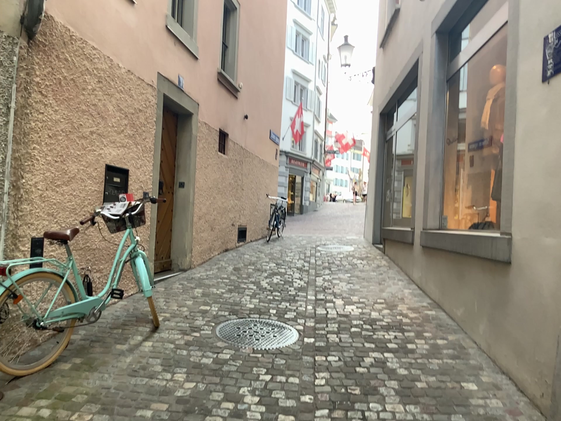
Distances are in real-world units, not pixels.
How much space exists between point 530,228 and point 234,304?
2767 millimetres

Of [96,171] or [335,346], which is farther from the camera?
[96,171]

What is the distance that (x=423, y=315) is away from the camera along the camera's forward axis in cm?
442

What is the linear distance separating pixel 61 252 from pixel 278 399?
1.84 metres

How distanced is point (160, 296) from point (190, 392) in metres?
2.23

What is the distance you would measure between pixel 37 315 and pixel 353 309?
2.84m

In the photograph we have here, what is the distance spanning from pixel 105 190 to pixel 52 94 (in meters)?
0.99

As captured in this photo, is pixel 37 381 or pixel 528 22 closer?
pixel 37 381

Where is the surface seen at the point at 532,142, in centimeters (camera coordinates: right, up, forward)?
(162, 43, 295)

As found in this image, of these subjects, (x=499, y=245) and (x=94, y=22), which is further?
(x=94, y=22)

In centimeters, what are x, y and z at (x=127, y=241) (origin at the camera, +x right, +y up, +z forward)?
(-117, -24, 367)

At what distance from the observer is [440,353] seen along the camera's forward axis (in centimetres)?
348

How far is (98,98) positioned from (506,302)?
11.7 feet

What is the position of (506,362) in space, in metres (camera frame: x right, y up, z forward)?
(1.56, -1.02, 3.15)

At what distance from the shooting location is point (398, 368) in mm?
3219

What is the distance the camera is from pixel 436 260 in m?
4.95

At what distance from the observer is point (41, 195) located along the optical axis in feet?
10.8

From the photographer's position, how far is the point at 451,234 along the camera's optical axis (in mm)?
4402

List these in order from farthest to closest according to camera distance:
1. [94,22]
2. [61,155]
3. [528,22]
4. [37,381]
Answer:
[94,22] > [61,155] > [528,22] > [37,381]

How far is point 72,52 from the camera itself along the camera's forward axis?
3555 millimetres

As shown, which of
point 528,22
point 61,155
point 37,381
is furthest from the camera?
point 61,155

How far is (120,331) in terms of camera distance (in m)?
3.65

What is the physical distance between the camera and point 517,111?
320cm
